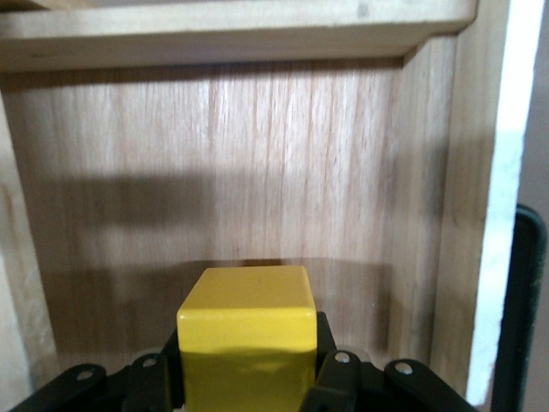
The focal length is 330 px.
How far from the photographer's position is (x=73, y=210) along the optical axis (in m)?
0.178

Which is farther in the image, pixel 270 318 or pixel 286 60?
pixel 286 60

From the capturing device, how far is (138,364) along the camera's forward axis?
0.114 meters

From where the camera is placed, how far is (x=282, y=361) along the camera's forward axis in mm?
115

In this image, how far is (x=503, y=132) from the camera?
98mm

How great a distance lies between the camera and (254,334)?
114 millimetres

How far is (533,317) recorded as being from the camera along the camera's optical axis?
0.146 metres

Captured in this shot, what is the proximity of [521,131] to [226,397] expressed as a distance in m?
0.129

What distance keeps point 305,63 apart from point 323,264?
101 mm

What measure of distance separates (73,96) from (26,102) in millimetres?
25

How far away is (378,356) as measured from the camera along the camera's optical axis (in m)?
0.184

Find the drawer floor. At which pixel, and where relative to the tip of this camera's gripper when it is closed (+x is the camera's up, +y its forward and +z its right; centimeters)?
[223,181], offset (7.3, 0.9, -1.7)

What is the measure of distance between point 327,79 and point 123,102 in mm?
101

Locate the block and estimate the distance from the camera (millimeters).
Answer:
(248, 336), 114 millimeters

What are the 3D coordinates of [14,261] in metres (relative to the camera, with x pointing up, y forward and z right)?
(-0.019, 0.116, -0.093)

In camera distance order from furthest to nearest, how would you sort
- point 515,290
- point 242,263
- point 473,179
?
point 242,263, point 515,290, point 473,179

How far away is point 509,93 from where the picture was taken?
0.095m

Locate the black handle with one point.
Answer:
(523, 318)

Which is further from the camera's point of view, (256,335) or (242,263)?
(242,263)

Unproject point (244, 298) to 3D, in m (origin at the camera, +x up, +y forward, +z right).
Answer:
(-0.034, 0.123, -0.012)
